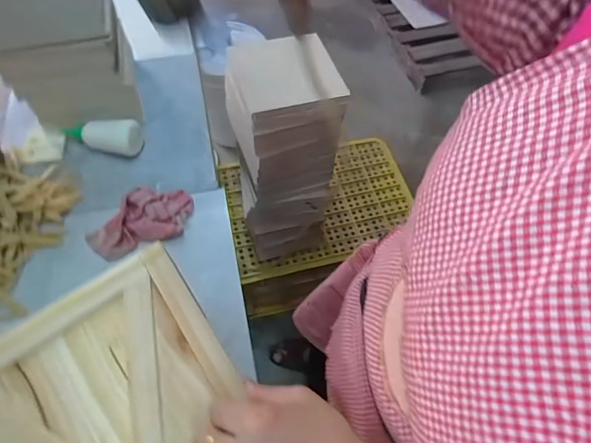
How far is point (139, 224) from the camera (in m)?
0.666
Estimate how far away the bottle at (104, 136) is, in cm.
75.9
